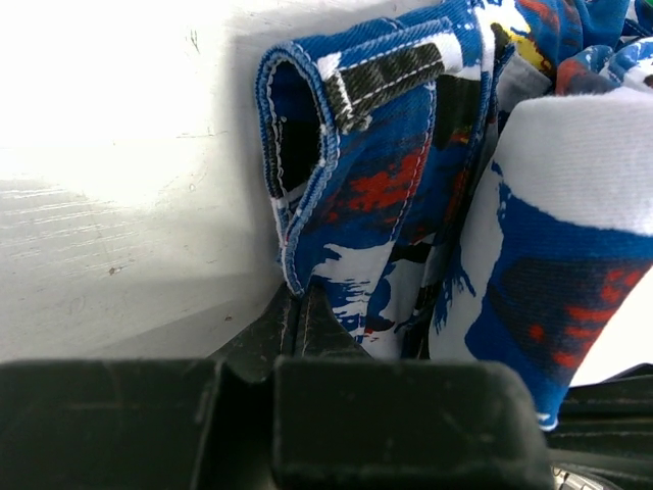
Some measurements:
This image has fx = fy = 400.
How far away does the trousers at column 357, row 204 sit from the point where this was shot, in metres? About 0.118 metres
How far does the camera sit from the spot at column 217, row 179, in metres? About 0.106 metres
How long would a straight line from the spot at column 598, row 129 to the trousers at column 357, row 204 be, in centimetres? About 6.0 centimetres
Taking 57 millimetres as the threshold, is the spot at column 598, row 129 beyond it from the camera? Yes
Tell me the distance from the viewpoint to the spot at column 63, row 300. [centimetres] About 8.6 centimetres
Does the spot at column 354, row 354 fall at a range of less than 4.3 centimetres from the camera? No
